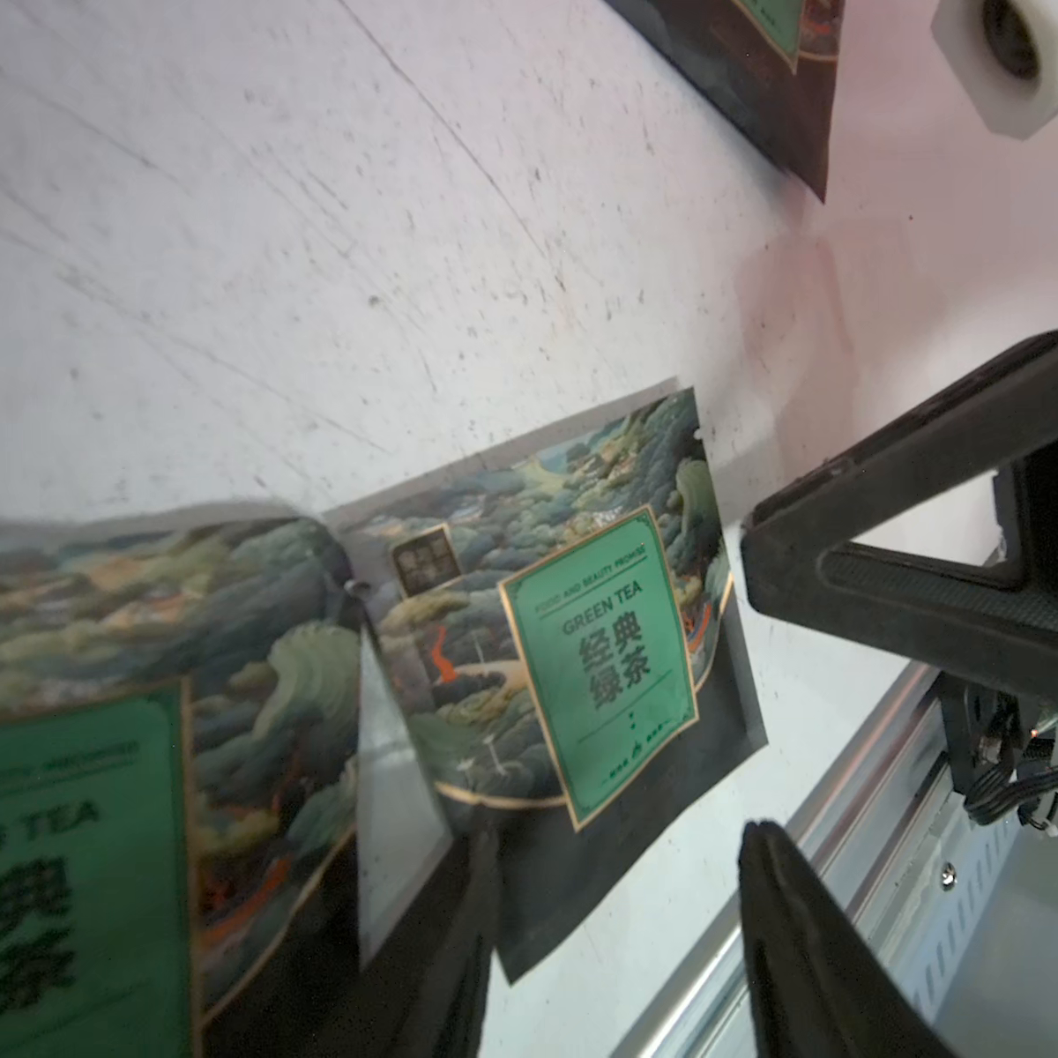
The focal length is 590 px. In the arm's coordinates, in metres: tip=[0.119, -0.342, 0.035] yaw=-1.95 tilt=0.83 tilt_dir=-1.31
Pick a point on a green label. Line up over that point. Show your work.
Green label: pixel (594, 611)
Going straight down, the gripper lands at: (542, 805)
Error right in the image ≈ 0.011 m
Error up in the image ≈ 0.034 m
Image right, in the arm's axes = (cos(yaw), sin(yaw)) = (cos(-1.95), sin(-1.95)) = (-0.370, -0.929)
Image up, in the arm's axes = (-sin(yaw), cos(yaw)) = (0.929, -0.370)
Move = error right × image right + error up × image up = 0.011 × (-0.370, -0.929) + 0.034 × (0.929, -0.370) = (0.028, -0.023) m
New position = tip + move = (0.119, -0.342) + (0.028, -0.023) = (0.147, -0.365) m
Distance to move = √(0.028² + (-0.023)²) = 0.036 m
Lined up already (within 0.02 m)? 0.036 ≥ 0.02, so no
